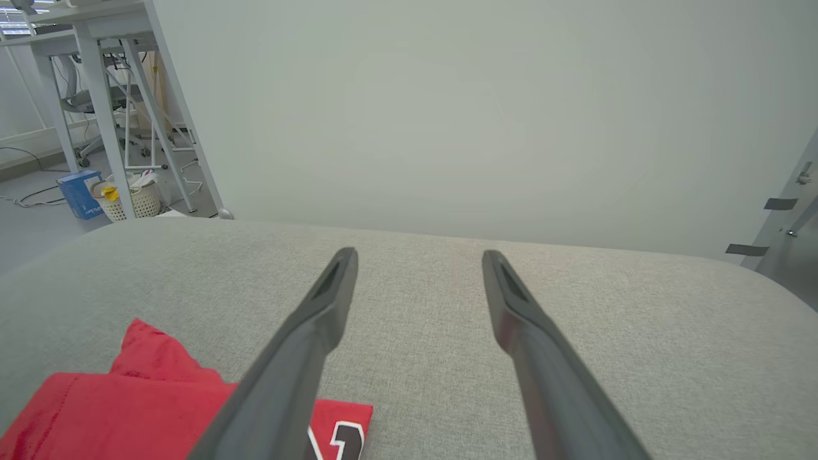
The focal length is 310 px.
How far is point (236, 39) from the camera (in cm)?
57.3
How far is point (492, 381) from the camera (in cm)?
23.1
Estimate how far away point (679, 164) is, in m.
0.462
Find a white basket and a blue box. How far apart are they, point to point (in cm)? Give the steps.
White basket: pixel (143, 193), depth ≈ 123.8 cm
Blue box: pixel (75, 184), depth ≈ 127.3 cm
Difference in the image plane ≈ 34.9 cm
Depth difference = 127.3 - 123.8 = 3.5 cm
Distance = √(difference in the image plane² + depth difference²) = √(34.9² + 3.5²) = 35.1 cm
